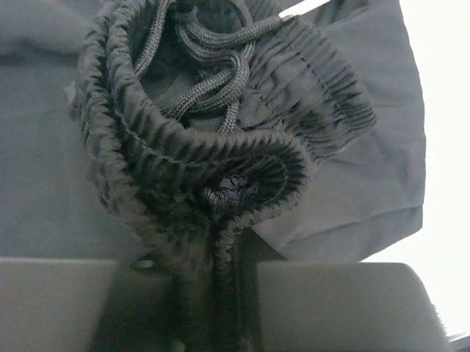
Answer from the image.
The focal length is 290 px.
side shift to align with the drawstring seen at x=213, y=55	Left: 3mm
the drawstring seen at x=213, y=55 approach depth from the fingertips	34mm
